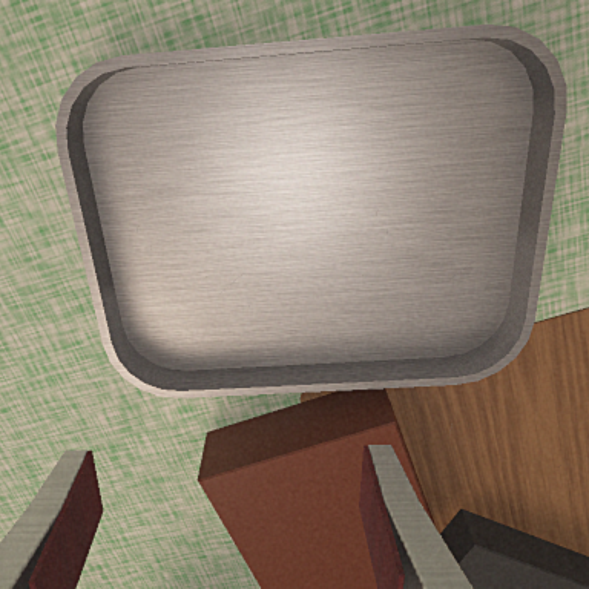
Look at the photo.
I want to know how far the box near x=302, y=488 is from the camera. Approximately 24.0 cm.
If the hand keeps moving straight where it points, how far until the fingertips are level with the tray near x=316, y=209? Approximately 10.8 cm.
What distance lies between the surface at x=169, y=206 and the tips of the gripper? Approximately 12.4 cm.
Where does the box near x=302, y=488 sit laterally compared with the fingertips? Right by 2.7 cm.
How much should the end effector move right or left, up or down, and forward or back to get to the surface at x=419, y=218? Right by 7.6 cm, up by 4.2 cm, forward by 10.7 cm.
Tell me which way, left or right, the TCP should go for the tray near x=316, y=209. Right.
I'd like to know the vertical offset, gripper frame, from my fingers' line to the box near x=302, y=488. Down by 7.9 cm.
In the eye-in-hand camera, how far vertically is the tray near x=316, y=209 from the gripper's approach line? Up by 4.5 cm.
